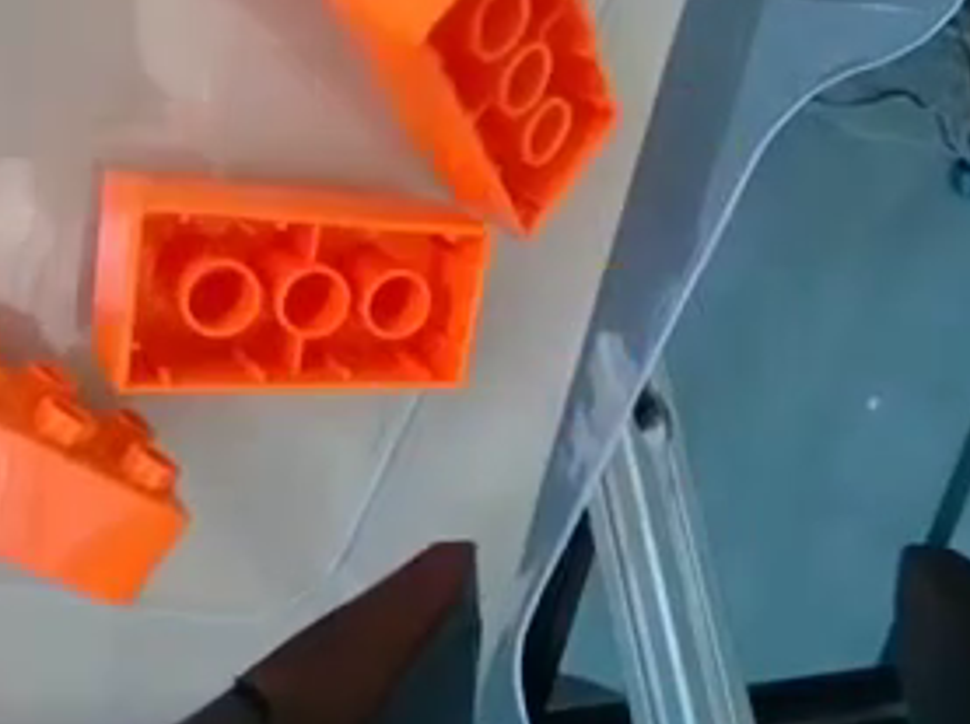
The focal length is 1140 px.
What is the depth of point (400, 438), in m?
0.254
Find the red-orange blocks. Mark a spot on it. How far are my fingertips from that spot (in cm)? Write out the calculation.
Where the fingertips would meet: at (708, 604), depth ~ 11.0 cm
Red-orange blocks: at (288, 302), depth ~ 19.3 cm
Ahead = object depth - fingertip depth = 19.3 - 11.0 = 8.3 cm
Right of the fingertips ~ -6.3 cm
Down from the fingertips ~ -3.7 cm
Total distance = sqrt(ahead**2 + right**2 + down**2) = sqrt(8.3**2 + (-6.3)**2 + (-3.7)**2) = 11.1 cm
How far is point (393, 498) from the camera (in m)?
0.258
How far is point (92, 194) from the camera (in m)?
0.198
